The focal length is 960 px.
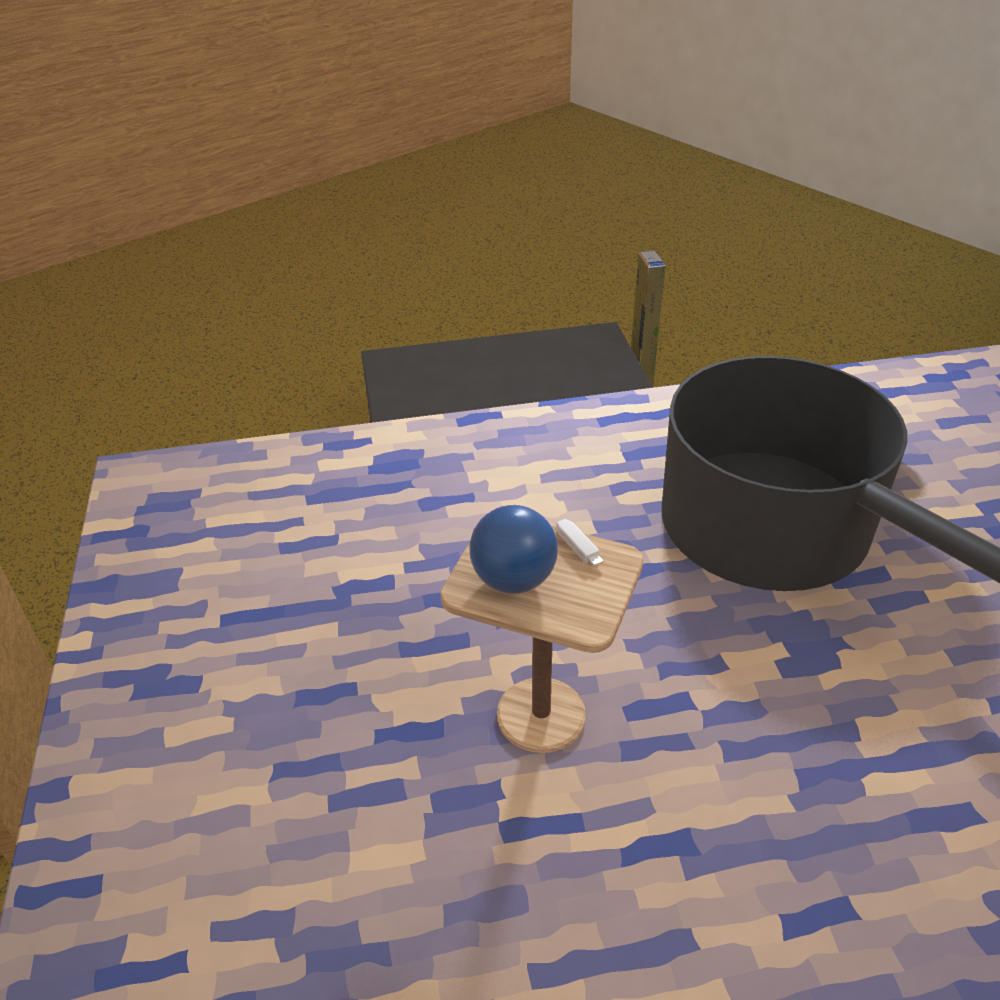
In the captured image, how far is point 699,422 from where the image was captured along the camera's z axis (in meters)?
0.932

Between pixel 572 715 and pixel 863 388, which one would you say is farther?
pixel 863 388

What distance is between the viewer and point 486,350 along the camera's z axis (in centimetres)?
224.7

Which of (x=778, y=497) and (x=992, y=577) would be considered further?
(x=778, y=497)

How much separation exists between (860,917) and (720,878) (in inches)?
3.51

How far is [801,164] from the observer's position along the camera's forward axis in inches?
147.81

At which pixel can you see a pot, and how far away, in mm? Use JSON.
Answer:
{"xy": [791, 448], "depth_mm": 962}

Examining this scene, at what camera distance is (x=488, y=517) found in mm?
605

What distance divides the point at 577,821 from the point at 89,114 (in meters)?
3.281

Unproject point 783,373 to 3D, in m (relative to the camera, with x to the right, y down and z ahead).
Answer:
(0.270, -0.120, 0.916)

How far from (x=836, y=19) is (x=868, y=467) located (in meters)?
3.119

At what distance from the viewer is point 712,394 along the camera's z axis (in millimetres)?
920

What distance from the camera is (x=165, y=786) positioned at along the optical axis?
69.9cm

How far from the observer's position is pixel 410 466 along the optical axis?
97.7 cm

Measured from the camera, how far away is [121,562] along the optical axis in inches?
34.56

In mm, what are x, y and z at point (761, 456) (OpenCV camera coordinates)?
(264, -44, 973)

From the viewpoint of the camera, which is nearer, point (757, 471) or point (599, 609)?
point (599, 609)

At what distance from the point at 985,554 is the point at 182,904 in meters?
0.596
